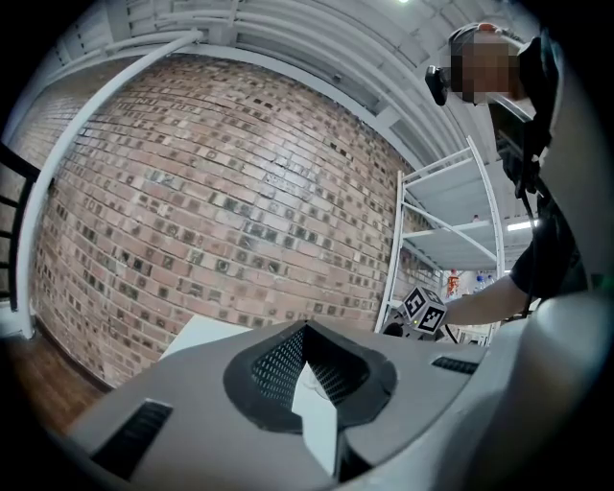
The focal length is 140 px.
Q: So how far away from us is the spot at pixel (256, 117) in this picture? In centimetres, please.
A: ~63.3 centimetres
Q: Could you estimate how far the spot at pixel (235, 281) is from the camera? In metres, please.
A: ~0.532 metres
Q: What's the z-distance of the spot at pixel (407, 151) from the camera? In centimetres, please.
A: ~124.1 centimetres
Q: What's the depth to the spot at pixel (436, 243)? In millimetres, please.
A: ~765 millimetres
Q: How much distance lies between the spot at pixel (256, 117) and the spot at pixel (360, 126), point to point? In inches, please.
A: ~33.1 inches
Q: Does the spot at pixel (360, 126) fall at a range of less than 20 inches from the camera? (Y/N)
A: N
